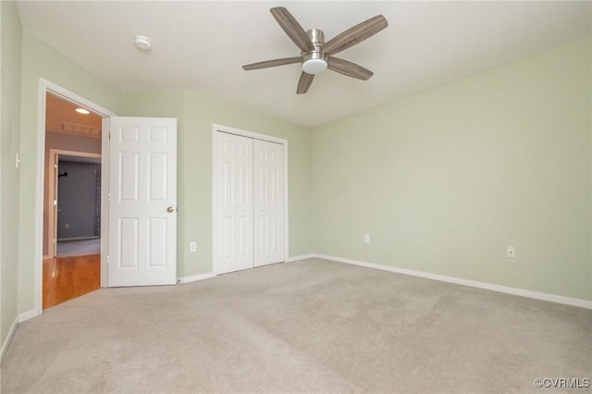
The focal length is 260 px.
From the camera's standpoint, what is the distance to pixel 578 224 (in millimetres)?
2453

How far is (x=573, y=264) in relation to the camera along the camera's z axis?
2471 millimetres

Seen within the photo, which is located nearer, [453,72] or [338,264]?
[453,72]

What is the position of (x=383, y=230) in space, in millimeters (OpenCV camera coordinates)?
(1324, 511, 3971)

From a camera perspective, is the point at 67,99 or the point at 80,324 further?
the point at 67,99

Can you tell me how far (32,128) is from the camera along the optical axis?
2.33m

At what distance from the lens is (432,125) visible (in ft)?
11.3

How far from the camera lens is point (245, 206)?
412cm

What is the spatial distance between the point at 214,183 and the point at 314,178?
205cm

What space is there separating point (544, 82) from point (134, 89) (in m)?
4.68

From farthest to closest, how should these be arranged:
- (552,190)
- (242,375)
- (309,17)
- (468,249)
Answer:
1. (468,249)
2. (552,190)
3. (309,17)
4. (242,375)

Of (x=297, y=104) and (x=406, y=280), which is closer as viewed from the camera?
(x=406, y=280)

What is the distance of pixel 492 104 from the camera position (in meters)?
2.96

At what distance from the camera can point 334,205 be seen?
4.71m

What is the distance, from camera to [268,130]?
4453 mm

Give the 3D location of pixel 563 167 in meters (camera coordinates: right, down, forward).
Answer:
(2.59, -0.28, 2.53)

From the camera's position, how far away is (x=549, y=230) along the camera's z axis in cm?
260

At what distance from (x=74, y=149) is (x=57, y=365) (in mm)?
5106

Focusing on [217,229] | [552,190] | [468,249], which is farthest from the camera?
[217,229]

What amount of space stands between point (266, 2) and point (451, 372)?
276cm

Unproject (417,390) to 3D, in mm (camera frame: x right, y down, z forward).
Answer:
(629, 1002, 1355)

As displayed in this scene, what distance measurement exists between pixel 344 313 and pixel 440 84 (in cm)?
303

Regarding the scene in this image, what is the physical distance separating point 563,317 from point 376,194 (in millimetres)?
2357
